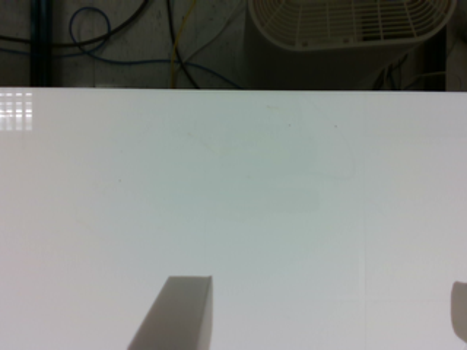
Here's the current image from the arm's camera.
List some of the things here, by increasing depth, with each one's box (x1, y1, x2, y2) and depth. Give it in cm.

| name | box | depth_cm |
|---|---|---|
| beige plastic air purifier | [241, 0, 455, 89] | 86.0 |
| black cable | [0, 0, 149, 48] | 129.5 |
| black cable | [374, 70, 385, 90] | 134.0 |

